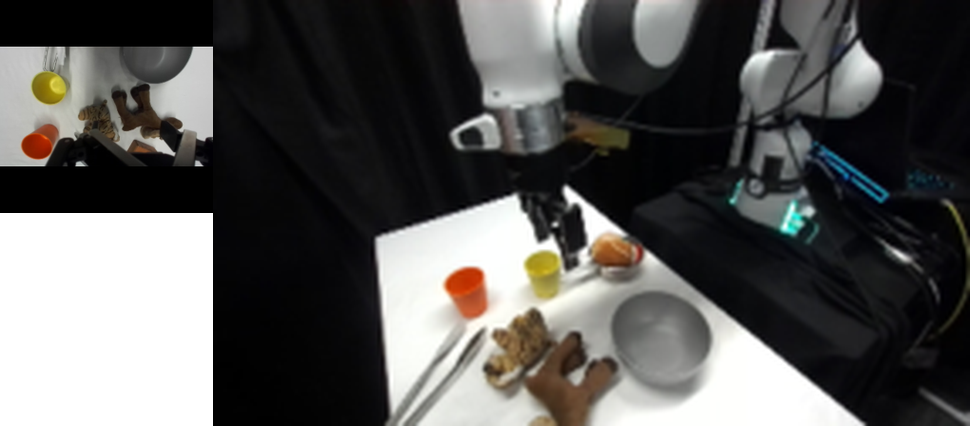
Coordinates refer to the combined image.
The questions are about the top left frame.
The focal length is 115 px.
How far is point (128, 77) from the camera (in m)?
0.36
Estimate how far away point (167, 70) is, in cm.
33.1
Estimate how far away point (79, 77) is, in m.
0.35
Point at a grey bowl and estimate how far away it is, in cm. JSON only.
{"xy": [156, 63], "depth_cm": 35.0}
